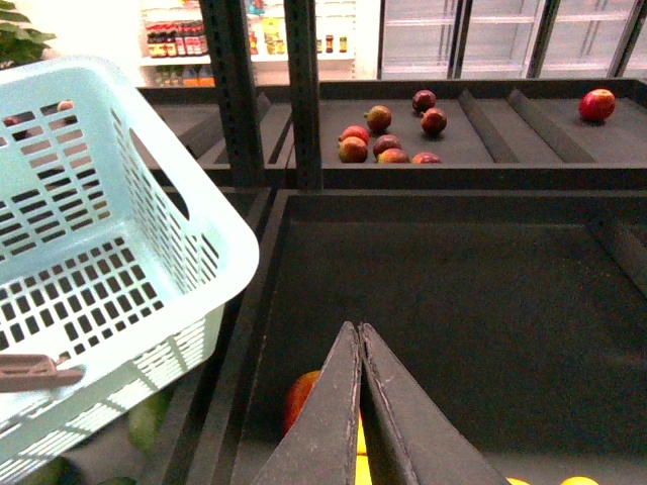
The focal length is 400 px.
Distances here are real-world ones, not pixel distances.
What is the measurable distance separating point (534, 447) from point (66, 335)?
0.548 meters

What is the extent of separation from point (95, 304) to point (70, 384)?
0.246m

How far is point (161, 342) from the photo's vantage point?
0.216 m

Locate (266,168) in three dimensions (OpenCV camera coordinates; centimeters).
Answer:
(-13.5, -18.6, 94.6)

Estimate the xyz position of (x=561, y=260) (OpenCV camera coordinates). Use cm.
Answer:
(45.6, 2.5, 76.8)

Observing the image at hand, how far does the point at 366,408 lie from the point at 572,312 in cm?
70.5

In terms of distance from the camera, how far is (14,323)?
412 mm

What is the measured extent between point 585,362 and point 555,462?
0.177 metres

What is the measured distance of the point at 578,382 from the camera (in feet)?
1.829

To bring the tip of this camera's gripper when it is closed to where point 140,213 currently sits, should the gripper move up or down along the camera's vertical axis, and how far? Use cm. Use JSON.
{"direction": "up", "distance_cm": 5.8}

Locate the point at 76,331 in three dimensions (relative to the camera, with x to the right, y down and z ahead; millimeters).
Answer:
(-255, 87, 410)

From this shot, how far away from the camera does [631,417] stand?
1.695ft

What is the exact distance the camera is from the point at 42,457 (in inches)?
11.92

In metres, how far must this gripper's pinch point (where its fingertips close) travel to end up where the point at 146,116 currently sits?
0.281

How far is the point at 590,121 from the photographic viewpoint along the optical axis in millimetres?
1255

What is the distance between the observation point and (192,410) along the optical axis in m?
0.472

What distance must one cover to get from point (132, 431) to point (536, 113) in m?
1.321

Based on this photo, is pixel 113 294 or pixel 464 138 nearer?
pixel 113 294

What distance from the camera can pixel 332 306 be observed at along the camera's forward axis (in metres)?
0.675

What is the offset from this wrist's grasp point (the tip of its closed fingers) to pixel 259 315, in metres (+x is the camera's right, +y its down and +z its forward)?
(-0.105, 0.081, 0.509)

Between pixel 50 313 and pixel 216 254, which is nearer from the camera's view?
pixel 216 254

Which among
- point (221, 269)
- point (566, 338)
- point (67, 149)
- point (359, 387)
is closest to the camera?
point (359, 387)

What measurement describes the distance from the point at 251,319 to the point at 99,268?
0.714ft

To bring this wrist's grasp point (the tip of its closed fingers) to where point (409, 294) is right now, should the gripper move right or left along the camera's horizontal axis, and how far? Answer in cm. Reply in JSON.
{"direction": "right", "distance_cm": 14.1}

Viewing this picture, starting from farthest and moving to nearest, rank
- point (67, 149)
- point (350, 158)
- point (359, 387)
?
point (350, 158) > point (67, 149) > point (359, 387)

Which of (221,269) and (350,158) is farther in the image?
(350,158)

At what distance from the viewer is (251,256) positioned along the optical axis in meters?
0.250
